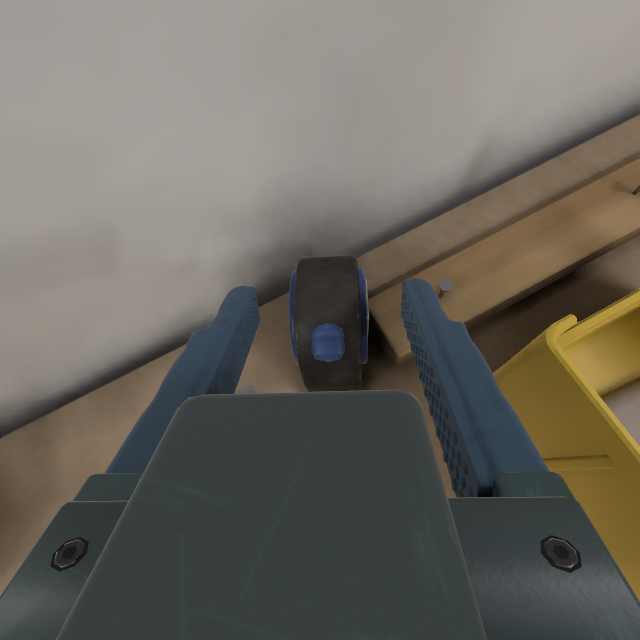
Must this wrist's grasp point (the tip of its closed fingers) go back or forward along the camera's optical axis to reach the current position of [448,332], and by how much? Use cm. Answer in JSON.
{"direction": "back", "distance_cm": 4.6}

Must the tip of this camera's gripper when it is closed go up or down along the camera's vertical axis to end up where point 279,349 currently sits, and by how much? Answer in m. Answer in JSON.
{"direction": "down", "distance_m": 0.027}

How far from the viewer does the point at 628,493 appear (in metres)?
0.11

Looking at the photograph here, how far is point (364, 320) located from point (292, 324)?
35 mm

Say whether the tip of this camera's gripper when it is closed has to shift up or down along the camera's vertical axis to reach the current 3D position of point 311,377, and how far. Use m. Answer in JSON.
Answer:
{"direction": "down", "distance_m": 0.038}

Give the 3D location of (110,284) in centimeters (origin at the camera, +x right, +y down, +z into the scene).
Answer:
(-10.2, -1.7, 19.4)

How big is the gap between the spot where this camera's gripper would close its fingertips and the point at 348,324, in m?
0.02

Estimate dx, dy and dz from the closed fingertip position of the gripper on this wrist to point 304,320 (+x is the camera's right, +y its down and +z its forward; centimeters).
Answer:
(-1.1, 0.8, 1.9)

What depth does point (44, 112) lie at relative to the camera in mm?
119

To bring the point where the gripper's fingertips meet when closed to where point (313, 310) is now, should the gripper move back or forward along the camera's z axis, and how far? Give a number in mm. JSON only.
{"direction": "forward", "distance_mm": 19}

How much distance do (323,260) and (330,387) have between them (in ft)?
0.22

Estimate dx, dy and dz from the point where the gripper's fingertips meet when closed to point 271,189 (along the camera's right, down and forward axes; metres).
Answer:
(-0.027, -0.055, 0.024)

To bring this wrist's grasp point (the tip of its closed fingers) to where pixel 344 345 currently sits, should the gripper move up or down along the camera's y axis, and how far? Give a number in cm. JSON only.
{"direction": "down", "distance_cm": 2.0}

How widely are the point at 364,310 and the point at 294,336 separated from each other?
0.120 feet

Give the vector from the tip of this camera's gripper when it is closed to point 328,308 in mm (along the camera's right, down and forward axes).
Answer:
(0, 3, 19)

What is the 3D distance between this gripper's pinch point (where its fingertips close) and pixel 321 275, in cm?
3.2

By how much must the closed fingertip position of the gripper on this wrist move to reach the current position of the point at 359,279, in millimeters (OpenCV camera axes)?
(16, -12, 31)

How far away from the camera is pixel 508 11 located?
0.17 m

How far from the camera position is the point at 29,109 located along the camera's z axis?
0.381ft

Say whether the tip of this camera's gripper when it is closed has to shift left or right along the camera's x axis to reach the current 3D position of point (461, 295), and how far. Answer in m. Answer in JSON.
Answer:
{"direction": "right", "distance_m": 0.078}
